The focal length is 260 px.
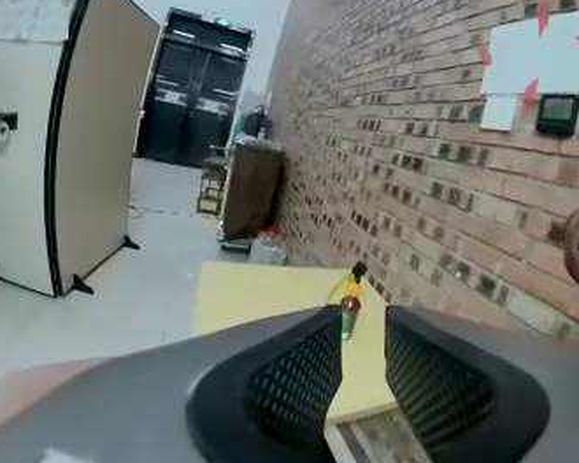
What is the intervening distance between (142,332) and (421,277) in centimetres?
156.5

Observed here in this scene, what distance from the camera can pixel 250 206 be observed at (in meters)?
2.392

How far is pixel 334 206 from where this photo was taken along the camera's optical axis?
1.391m

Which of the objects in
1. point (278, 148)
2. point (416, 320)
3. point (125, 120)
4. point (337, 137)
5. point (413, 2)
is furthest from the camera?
point (278, 148)

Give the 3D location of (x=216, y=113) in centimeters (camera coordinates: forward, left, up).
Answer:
(484.6, 147.8, 220.6)

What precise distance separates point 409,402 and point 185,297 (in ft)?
6.687

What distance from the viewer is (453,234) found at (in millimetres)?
634

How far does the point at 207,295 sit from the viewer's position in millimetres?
774

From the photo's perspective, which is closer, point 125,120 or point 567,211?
point 567,211

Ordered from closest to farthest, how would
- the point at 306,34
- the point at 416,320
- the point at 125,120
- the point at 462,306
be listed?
the point at 416,320 → the point at 462,306 → the point at 125,120 → the point at 306,34

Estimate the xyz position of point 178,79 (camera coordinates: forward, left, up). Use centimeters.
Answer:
(443.1, 219.6, 268.0)

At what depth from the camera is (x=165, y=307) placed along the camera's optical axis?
179.3cm

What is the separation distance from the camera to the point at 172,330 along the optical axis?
5.320 ft

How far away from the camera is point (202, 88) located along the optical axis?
4598 millimetres

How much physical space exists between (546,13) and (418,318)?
79.6 centimetres

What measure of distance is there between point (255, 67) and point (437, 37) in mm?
4822

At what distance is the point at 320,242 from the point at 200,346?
145.9 centimetres

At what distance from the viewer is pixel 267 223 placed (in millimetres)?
2687

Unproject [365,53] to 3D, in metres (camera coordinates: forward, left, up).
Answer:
(1.187, -0.377, 0.965)

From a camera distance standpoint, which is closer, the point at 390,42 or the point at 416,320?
the point at 416,320

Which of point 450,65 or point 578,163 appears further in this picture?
point 450,65

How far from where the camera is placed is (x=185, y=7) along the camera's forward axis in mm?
3860

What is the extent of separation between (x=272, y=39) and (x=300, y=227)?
4505 millimetres
